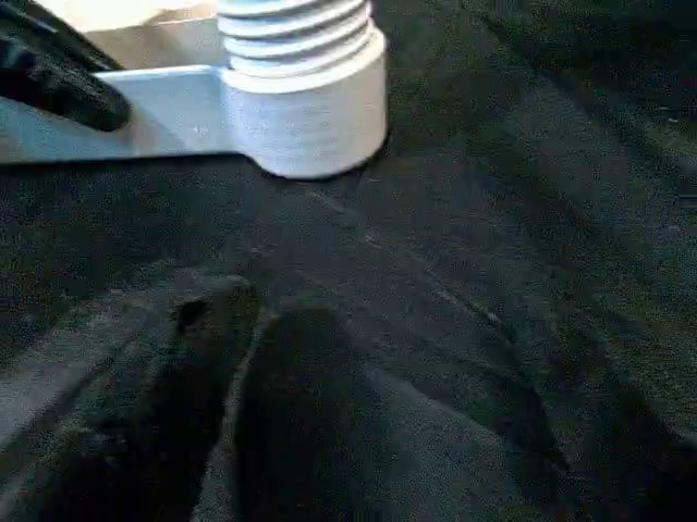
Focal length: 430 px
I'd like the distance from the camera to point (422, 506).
About 75 mm from the camera.
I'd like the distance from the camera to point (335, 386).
About 89 mm from the camera.
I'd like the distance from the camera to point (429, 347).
About 93 mm from the camera.
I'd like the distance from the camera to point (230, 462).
About 82 mm from the camera.
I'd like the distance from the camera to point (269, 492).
About 79 mm from the camera.
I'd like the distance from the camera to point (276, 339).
About 97 mm from the camera.
